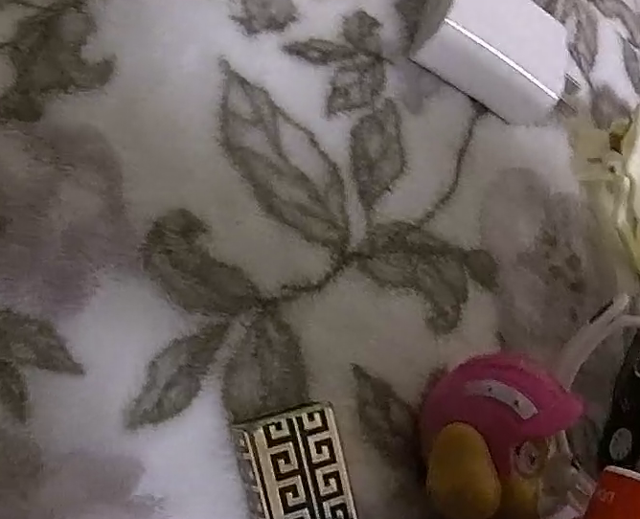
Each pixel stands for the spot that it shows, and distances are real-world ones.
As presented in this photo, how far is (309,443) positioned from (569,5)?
0.680 ft

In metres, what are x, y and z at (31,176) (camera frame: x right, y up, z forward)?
(-0.066, 0.022, 0.126)

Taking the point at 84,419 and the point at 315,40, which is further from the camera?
the point at 315,40

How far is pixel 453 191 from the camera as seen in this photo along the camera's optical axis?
0.556ft

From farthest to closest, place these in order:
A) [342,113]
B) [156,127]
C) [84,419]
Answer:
1. [342,113]
2. [156,127]
3. [84,419]

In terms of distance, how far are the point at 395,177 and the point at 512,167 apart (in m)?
0.05

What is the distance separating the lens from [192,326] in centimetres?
13.1

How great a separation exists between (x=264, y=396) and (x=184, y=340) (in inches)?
0.89

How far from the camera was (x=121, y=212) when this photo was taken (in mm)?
132

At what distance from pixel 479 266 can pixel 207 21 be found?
0.334 feet

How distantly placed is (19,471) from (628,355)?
0.597 ft

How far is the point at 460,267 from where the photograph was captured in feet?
0.54

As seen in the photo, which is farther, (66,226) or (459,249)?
(459,249)

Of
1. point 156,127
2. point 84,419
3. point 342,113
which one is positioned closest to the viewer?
point 84,419

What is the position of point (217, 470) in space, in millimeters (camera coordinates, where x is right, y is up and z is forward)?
(-22, -47, 124)

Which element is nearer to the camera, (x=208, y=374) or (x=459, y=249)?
(x=208, y=374)

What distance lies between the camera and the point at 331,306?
5.70 inches

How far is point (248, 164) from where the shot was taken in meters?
0.15

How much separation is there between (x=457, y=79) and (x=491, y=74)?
1.2 cm

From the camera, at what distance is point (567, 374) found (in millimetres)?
151

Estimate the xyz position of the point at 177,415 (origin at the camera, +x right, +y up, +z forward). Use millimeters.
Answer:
(-31, -34, 124)

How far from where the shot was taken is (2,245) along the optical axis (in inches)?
4.71

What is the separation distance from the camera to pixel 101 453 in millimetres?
116
